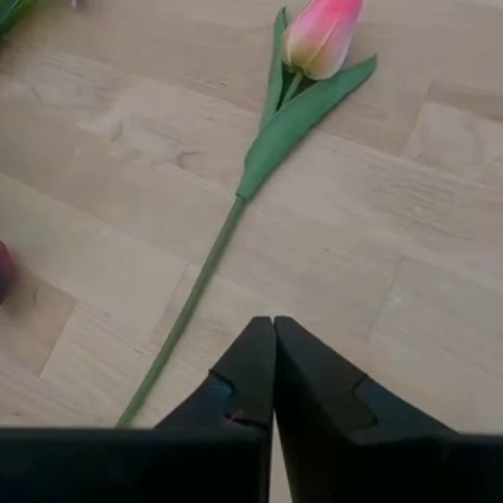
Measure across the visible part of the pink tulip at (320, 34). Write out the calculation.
True span ≈ 3.1 cm
Opposite edges: (290, 24), (349, 44)
Span in the image = √((349 - 290)² + (44 - 24)²) = 62 px
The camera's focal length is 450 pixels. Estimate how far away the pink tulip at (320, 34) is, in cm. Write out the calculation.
Depth = focal length · true span / span in the image = 450 · 3.1 / 62 = 22.5 cm
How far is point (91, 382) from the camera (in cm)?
24.2
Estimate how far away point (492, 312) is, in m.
0.200
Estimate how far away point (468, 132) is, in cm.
22.3
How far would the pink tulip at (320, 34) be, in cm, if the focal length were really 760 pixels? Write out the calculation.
Depth = focal length · true span / span in the image = 760 · 3.1 / 62 = 38.0 cm
